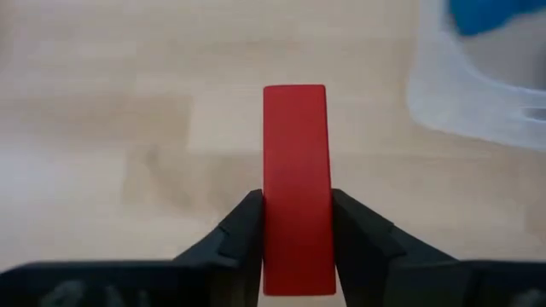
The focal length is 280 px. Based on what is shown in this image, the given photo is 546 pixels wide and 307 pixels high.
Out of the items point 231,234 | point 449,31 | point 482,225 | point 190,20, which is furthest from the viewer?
point 190,20

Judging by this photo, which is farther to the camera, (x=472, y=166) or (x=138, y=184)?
(x=138, y=184)

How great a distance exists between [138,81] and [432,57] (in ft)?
0.766

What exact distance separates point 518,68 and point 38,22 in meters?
0.400

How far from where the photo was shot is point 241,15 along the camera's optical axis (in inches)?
9.15

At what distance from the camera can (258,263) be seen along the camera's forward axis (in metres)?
0.076

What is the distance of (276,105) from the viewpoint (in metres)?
0.102

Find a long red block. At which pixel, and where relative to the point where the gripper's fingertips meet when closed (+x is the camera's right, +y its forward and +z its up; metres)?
(295, 170), offset (-0.002, -0.014, 0.012)

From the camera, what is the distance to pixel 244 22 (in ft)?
0.757

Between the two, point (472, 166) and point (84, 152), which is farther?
point (84, 152)

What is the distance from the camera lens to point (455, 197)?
18.4cm

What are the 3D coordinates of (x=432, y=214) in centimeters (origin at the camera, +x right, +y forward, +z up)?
(10.7, 18.3, -4.3)

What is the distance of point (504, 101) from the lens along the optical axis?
0.188 meters

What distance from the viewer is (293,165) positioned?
96 mm

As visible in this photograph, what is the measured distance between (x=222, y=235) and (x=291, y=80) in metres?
0.169

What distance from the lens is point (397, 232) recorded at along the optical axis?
6.9 cm

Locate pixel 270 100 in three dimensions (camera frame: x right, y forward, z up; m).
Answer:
(0.000, 0.103, 0.019)

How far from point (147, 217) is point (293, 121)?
0.158 meters
